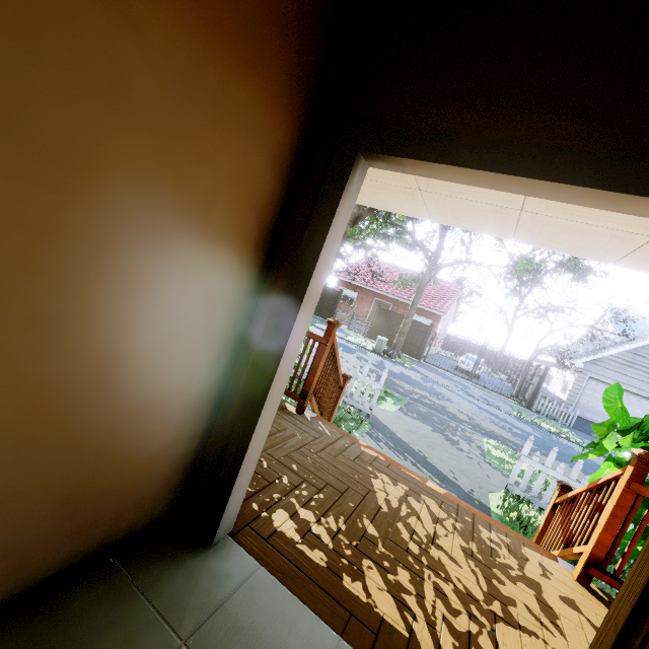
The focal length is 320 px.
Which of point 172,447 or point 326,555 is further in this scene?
point 326,555

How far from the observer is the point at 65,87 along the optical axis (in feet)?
2.54

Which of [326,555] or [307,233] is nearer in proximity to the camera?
[307,233]

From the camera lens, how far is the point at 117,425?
1.25 meters

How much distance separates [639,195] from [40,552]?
240cm

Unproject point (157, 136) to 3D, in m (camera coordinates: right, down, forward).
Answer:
(-0.51, -0.57, 0.99)

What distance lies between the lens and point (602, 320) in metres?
29.6

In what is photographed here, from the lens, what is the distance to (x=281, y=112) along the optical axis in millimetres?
1354

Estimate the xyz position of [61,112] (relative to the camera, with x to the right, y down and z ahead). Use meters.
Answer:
(-0.64, -0.51, 0.78)

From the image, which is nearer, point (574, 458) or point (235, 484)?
point (235, 484)

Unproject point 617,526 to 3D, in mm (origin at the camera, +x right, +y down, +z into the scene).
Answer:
(2277, 1574, 2525)

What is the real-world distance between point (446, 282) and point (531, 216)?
96.7 feet

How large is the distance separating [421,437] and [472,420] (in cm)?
509

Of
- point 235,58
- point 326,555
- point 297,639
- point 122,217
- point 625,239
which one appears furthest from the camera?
point 625,239

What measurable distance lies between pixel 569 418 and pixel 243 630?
21992mm

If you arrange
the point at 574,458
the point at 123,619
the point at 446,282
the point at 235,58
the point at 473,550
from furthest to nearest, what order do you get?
the point at 446,282 > the point at 574,458 > the point at 473,550 > the point at 123,619 > the point at 235,58

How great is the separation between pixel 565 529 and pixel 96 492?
13.2ft

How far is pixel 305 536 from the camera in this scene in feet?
6.59

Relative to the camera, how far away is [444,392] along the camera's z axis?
14.5 m

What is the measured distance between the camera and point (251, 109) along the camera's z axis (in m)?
1.23

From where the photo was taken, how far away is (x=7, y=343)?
2.83 ft

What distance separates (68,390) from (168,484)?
0.84m

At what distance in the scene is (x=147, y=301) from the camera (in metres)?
1.16
